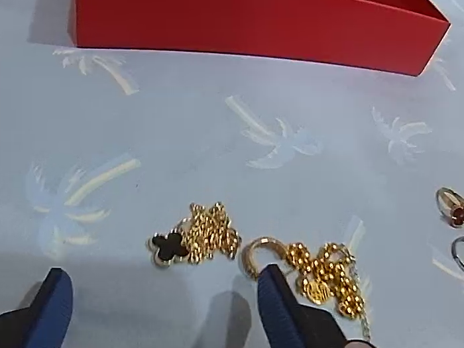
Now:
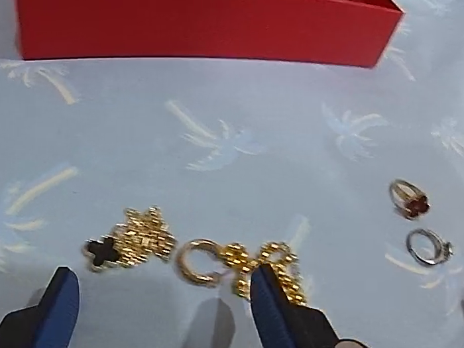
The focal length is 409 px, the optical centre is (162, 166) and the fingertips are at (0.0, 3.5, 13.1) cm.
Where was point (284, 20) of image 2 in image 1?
[333, 22]
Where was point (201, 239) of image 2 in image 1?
[265, 238]
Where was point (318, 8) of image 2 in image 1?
[366, 12]
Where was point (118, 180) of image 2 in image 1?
[179, 174]
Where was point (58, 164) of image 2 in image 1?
[118, 155]
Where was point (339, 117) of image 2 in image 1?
[389, 123]
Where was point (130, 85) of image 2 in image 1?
[187, 79]
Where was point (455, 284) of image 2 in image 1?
out of view
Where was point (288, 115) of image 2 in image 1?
[341, 118]
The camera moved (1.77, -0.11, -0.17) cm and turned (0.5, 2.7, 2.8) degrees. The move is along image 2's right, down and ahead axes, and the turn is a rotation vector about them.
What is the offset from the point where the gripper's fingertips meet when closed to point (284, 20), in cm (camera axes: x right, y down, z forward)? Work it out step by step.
Match in image 1: (333, 22)
Lens distortion: too large to triangulate
Depth by eye: about 22.0 cm
Right of the camera: about 7.1 cm
Down from the camera: about -8.5 cm
From the fingertips = (right, down, depth) - fingertips = (7.1, -8.5, 22.0) - (0.0, 3.5, 13.1) = (7.1, -12.0, 8.9) cm
If I closed now, would that point be between the fingertips? no
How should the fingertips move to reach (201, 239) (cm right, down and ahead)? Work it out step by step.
Match in image 1: (265, 238)
Lens distortion: small
With the camera's turn undone = (265, 238) rotated by (-0.5, -2.7, -2.8) degrees = (248, 236)
Parallax in x = 248 - 201 = 47 px
Pixels from centre = 248 - 162 = 86 px
Depth = (focal length * move right - pixels from centre * move ahead) / parallax = (409 * 1.77 - 86 * (-0.17)) / 47 = (723.93 - (-14.62)) / 47 = 738.55 / 47 = 15.7 cm
Right of the camera = (x - centre x) * depth / focal length = (201 - 162) * 15.7 / 409 = 1.5 cm
Down from the camera = (y - centre y) * depth / focal length = (239 - 166) * 15.7 / 409 = 2.8 cm
From the fingertips = (right, down, depth) - fingertips = (1.5, 2.8, 15.7) - (0.0, 3.5, 13.1) = (1.5, -0.7, 2.6) cm
If I closed now, would that point be between the fingertips? no
